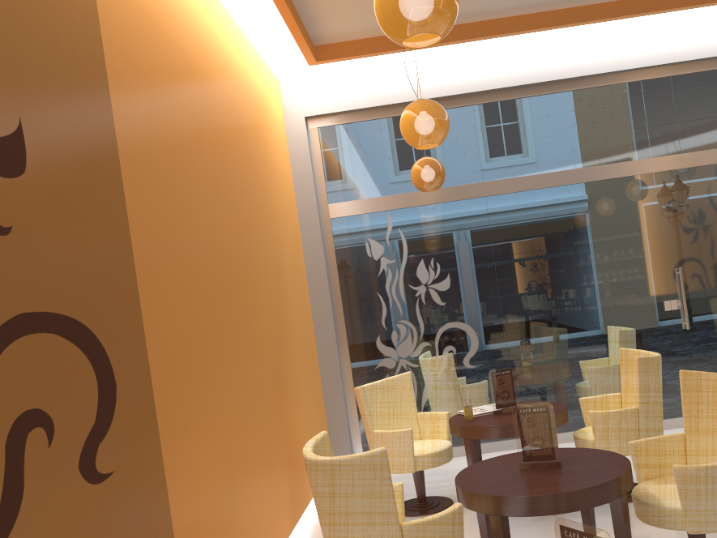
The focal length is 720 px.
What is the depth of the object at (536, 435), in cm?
360.5
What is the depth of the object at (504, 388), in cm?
530.7
